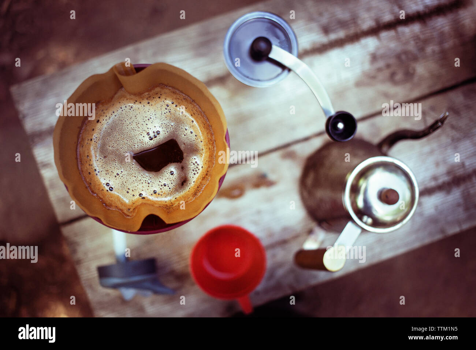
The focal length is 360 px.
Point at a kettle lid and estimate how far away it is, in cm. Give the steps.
Pixel: (380, 194)
Edges: (370, 230), (392, 158)
Size in the image = √((392 − 370)² + (230 − 158)²) = 75 px
Real size ≈ 7.7 cm
Distance = focal length × real size ÷ size in the image = 360 × 7.7 ÷ 75 = 37.0 cm
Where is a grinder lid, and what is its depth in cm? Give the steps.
Pixel: (245, 41)
Edges: (245, 82), (270, 13)
Size in the image = √((270 − 245)² + (82 − 13)²) = 73 px
Real size ≈ 9.0 cm
Distance = focal length × real size ÷ size in the image = 360 × 9.0 ÷ 73 = 44.4 cm
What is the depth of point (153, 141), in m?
0.394
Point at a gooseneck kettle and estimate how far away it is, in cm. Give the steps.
Pixel: (357, 192)
Edges: (296, 262), (446, 112)
Size in the image = √((446 − 296)² + (262 − 112)²) = 212 px
Real size ≈ 21.8 cm
Distance = focal length × real size ÷ size in the image = 360 × 21.8 ÷ 212 = 37.0 cm
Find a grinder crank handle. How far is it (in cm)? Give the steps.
Pixel: (333, 118)
Edges: (259, 36), (353, 134)
Size in the image = √((353 − 259)² + (134 − 36)²) = 136 px
Real size ≈ 14.5 cm
Distance = focal length × real size ÷ size in the image = 360 × 14.5 ÷ 136 = 38.4 cm
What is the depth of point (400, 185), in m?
0.368
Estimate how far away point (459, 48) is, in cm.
47.3
